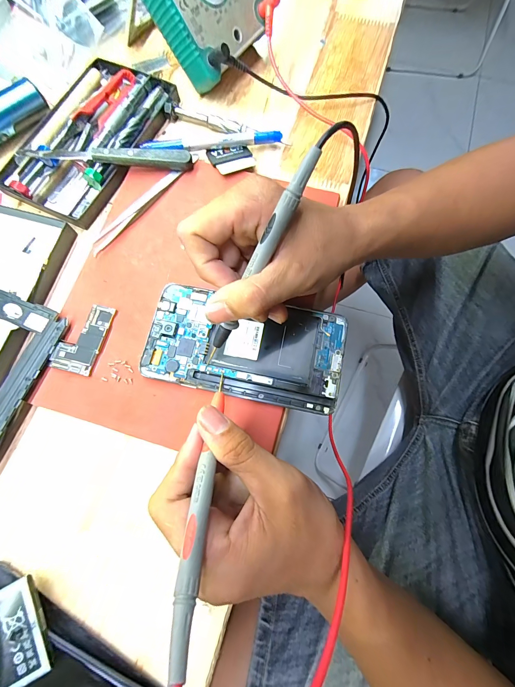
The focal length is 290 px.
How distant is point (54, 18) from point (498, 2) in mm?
2166

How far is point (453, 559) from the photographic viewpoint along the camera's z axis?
0.314 m

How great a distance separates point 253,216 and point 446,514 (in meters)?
0.387

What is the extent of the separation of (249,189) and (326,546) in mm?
195

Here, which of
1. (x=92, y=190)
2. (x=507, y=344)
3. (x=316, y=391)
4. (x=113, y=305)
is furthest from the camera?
(x=507, y=344)

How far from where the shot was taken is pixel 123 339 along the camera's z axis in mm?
231

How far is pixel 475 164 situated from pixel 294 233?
194mm

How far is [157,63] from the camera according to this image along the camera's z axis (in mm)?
324

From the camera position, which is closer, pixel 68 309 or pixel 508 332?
pixel 68 309

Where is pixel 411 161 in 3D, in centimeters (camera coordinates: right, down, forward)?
(78.3, -92.4, 149.1)

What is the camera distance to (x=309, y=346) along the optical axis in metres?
0.225

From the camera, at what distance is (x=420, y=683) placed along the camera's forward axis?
0.170 m

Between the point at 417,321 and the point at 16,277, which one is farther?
the point at 417,321

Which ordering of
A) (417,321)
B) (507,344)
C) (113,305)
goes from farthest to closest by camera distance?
1. (417,321)
2. (507,344)
3. (113,305)

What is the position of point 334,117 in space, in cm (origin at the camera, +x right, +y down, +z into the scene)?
(8.1, -23.6, 30.5)

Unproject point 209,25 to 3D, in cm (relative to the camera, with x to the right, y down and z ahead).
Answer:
(-4.3, -28.9, 26.6)

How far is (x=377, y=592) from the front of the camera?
0.172 meters

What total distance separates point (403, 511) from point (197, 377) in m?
0.304

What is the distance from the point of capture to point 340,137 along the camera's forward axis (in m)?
0.283

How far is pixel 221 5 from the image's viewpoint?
26.7 centimetres

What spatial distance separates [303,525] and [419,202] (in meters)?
0.226

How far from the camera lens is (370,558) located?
1.048 ft

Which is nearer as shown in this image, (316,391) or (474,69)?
(316,391)
